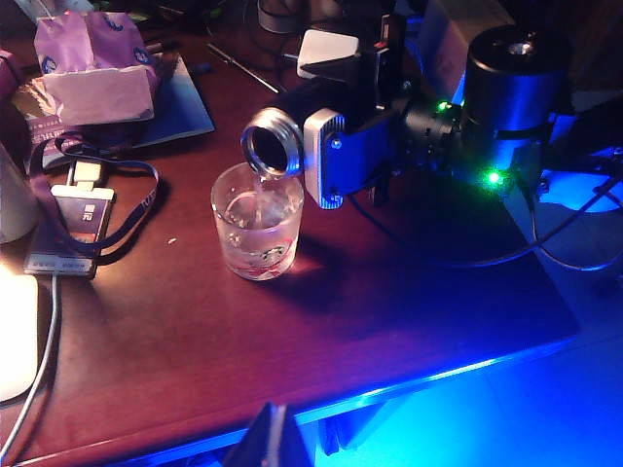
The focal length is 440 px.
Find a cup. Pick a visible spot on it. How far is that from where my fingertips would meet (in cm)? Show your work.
Where the fingertips would meet: pixel (276, 411), depth ≈ 9.5 cm
Cup: pixel (256, 211), depth ≈ 42.6 cm
Ahead = object depth - fingertip depth = 42.6 - 9.5 = 33.1 cm
Right of the fingertips ≈ -5.2 cm
Down from the fingertips ≈ -6.0 cm
Distance = √(ahead² + right² + down²) = √(33.1² + (-5.2)² + (-6.0)²) = 34.0 cm
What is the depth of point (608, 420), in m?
1.19
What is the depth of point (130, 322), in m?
0.40
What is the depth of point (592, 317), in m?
1.36
